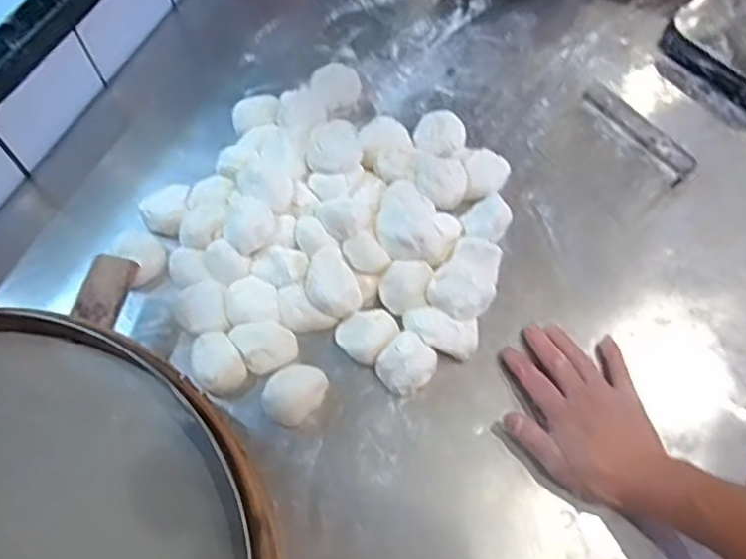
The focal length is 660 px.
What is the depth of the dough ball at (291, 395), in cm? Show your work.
Opposite edges: (261, 395), (326, 395)
True size: about 6.2 cm
Size in the image = 326 - 261 = 65 px
Distance from the camera = focal length * true size / size in the image = 660 * 6.2 / 65 = 63.0 cm
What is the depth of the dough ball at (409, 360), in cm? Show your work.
Opposite edges: (426, 343), (385, 388)
True size: about 5.7 cm
Size in the image = sqrt((426 - 385)^2 + (388 - 343)^2) = 61 px
Distance from the camera = focal length * true size / size in the image = 660 * 5.7 / 61 = 61.7 cm
